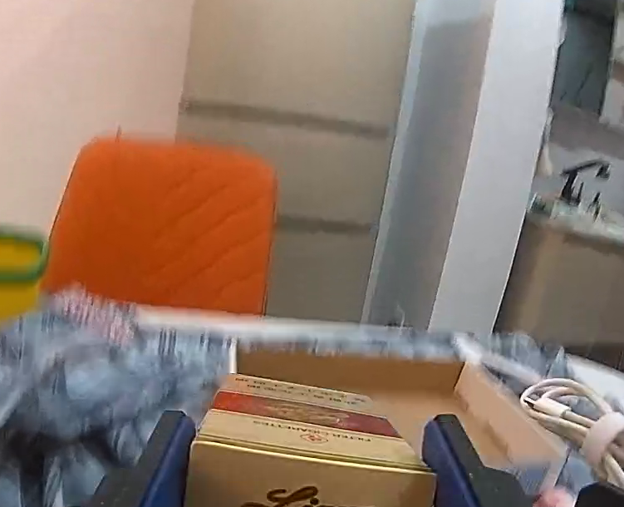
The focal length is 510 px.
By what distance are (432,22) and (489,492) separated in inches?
71.21

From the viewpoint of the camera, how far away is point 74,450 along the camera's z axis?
0.29 meters

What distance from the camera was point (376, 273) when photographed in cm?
192.5

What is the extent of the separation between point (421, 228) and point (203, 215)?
989mm

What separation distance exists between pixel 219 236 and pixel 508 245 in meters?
1.02

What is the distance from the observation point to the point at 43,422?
0.26 m

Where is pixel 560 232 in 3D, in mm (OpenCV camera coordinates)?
(772, -76, 1458)

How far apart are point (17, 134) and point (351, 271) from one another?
1.19 m

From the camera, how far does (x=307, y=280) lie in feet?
4.19

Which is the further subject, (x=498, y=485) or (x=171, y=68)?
(x=171, y=68)

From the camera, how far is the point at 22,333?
0.39 m

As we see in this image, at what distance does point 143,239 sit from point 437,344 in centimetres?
45.7

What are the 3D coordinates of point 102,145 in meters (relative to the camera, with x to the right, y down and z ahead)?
(-0.335, -0.179, 0.762)

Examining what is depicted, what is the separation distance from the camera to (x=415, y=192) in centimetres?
167.1

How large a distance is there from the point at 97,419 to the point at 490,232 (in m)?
1.32

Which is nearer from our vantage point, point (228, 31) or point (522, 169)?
point (228, 31)

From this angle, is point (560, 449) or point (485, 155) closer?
point (560, 449)

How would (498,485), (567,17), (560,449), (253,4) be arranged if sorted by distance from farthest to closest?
1. (567,17)
2. (253,4)
3. (560,449)
4. (498,485)

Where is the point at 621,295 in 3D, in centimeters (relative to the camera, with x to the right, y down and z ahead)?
(113.6, 13.4, 162.1)

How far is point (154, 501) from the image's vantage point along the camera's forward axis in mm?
80

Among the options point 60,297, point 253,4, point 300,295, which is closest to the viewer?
point 60,297

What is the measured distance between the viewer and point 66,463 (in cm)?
27.7

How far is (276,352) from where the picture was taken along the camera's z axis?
45.7cm
